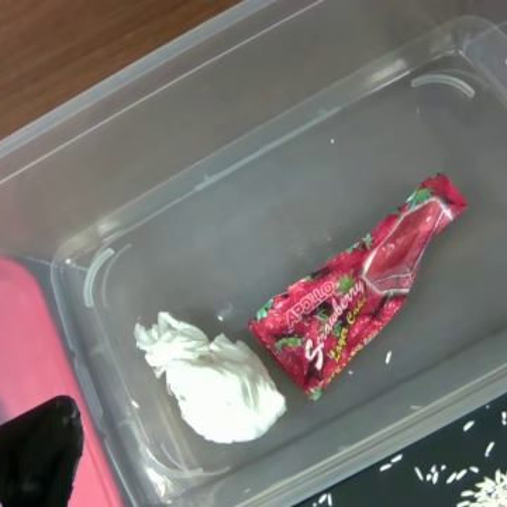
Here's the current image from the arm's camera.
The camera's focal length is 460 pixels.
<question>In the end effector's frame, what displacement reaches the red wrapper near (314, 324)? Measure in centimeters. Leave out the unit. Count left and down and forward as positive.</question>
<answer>[-0.7, 6.7, 13.7]</answer>
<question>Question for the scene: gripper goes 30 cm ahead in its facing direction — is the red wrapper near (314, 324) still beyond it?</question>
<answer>No.</answer>
